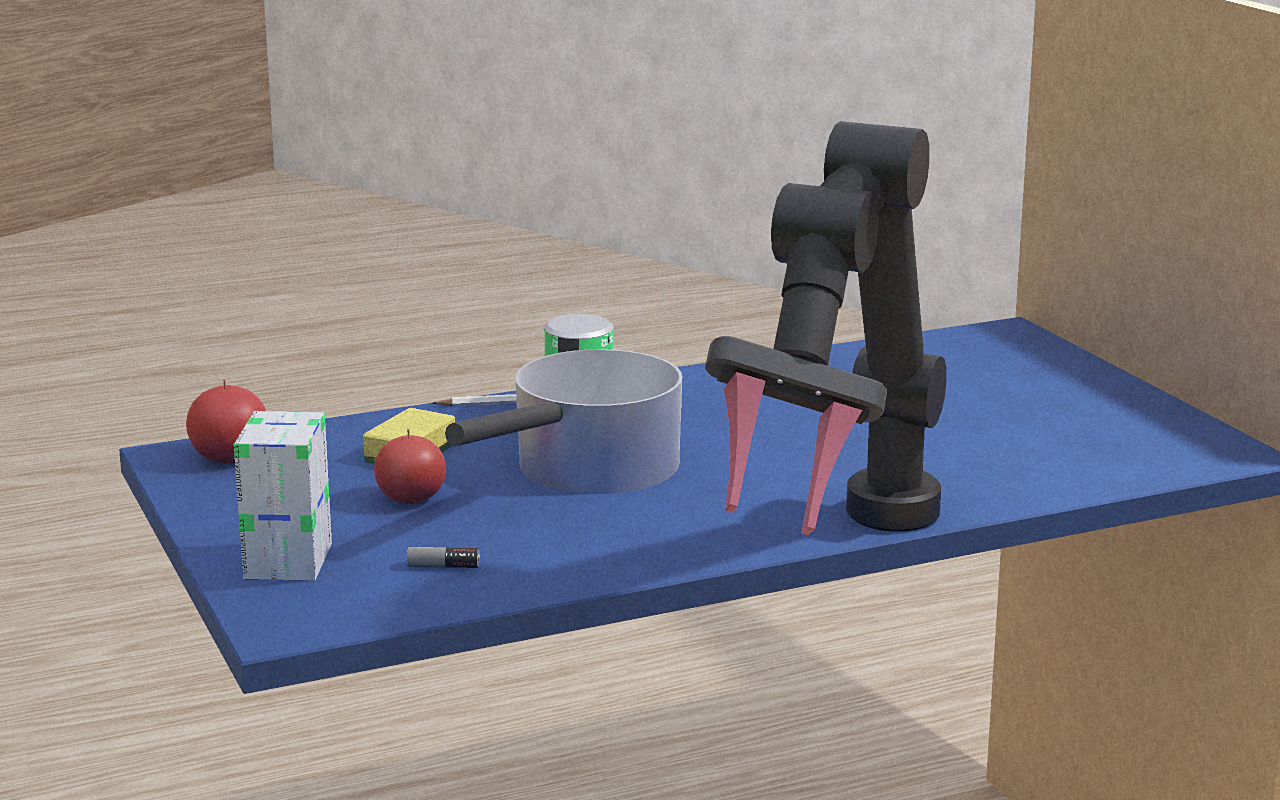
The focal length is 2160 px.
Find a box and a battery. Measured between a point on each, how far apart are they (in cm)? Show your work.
Box: pixel (283, 495), depth ~ 193.8 cm
Battery: pixel (443, 557), depth ~ 198.4 cm
Difference across the image ~ 15.1 cm
Depth difference = 198.4 - 193.8 = 4.6 cm
Straight-line distance = sqrt(difference across the image**2 + depth difference**2) = sqrt(15.1**2 + 4.6**2) = 15.8 cm
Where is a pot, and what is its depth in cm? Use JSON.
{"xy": [590, 432], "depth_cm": 213.3}
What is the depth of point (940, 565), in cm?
357.4
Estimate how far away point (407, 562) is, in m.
1.987
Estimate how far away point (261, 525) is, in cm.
195.0
